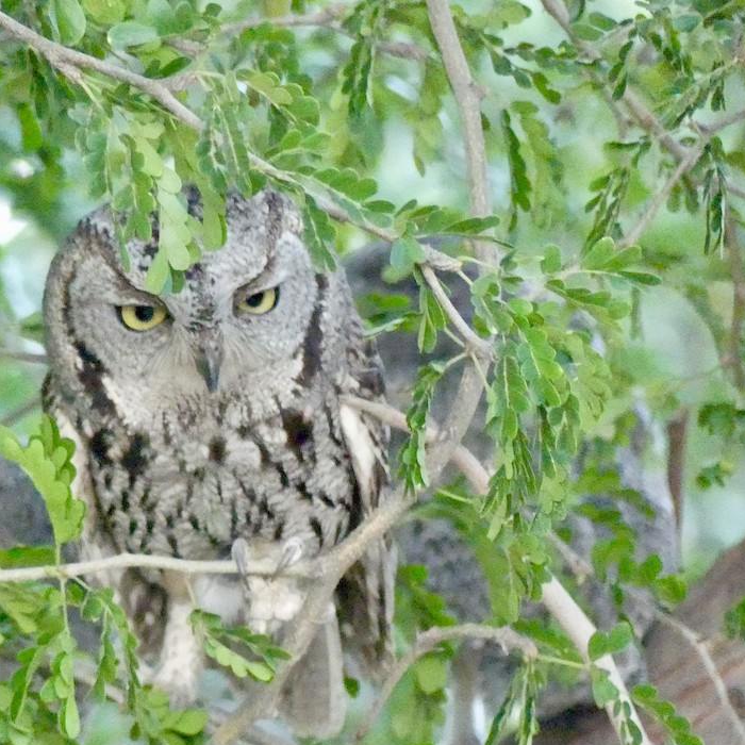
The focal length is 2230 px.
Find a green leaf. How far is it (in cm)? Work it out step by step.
Pixel: (47, 474)
Opposite edges: (1, 427), (78, 536)
Span in pixels = √((78 - 1)² + (536 - 427)²) = 133 px
True span ≈ 4.7 cm
Distance from the camera = focal length · true span / span in pixels = 2230 · 4.7 / 133 = 78.8 cm
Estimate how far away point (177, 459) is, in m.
1.007
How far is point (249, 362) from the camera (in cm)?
98.2
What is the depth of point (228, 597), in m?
1.096
